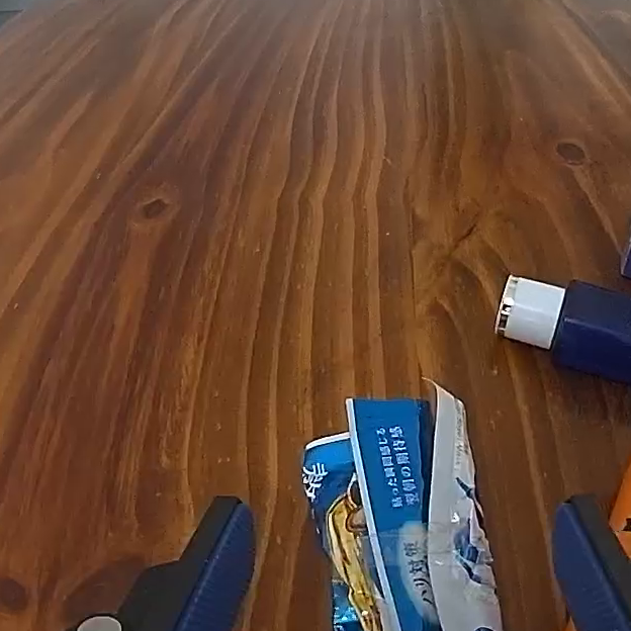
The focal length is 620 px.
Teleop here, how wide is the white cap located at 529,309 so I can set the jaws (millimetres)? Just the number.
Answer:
19
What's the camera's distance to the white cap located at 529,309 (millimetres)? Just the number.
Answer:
190
